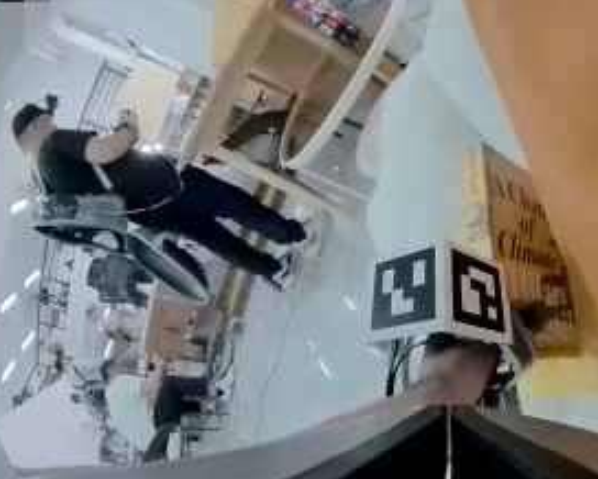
viewer distance to pixel (561, 374): 0.289m
viewer distance to pixel (280, 390): 1.859m
viewer distance to pixel (396, 277): 0.218m
viewer distance to pixel (394, 126): 0.593m
viewer distance to pixel (218, 88): 1.262m
viewer distance to pixel (388, 93): 0.620m
pixel (486, 346) depth (from camera): 0.186m
straight-line distance pixel (561, 374) to pixel (486, 346): 0.228m
